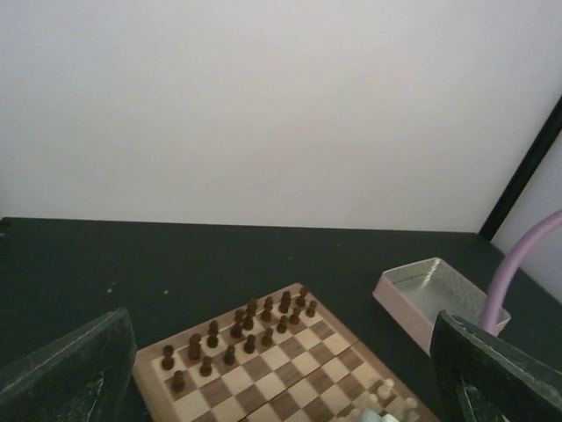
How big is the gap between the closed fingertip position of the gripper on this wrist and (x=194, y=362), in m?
0.392

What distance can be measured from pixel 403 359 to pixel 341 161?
0.412 meters

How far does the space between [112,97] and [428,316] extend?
680 mm

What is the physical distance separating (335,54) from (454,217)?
1.879ft

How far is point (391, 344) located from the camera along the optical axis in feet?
1.828

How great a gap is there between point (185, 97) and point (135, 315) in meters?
0.375

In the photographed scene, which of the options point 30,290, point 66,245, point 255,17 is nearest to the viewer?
point 30,290

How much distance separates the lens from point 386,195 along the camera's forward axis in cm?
84.2

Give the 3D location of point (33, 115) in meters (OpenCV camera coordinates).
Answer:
(-0.418, -0.164, 0.573)

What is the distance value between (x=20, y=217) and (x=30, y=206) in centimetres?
2.8

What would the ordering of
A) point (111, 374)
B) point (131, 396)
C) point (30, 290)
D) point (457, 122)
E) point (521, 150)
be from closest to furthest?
point (111, 374) < point (131, 396) < point (30, 290) < point (457, 122) < point (521, 150)

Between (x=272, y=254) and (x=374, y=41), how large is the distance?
0.447 meters

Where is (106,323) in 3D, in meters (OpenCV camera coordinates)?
(-0.043, 0.027, 0.083)

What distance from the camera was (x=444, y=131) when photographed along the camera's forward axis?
0.779 metres

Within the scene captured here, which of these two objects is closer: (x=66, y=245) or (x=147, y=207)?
(x=66, y=245)

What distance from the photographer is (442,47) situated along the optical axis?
66.8cm

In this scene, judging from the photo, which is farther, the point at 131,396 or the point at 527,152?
the point at 527,152

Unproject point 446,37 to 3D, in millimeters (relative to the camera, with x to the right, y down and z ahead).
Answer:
(317, -340, 660)

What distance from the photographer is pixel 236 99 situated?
0.635m

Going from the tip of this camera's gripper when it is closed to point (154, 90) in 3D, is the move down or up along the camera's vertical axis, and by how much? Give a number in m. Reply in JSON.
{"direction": "up", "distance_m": 0.245}

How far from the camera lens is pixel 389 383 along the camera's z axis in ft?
1.439

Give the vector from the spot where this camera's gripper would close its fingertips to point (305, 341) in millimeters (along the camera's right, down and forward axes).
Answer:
(32, 153, 404)

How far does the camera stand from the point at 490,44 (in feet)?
2.262

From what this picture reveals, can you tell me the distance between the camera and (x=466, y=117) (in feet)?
2.528

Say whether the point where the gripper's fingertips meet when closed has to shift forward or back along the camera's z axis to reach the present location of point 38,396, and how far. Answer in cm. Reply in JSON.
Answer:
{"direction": "back", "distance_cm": 3.5}

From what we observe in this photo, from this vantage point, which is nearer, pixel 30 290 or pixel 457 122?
pixel 30 290

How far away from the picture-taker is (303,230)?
79.5 cm
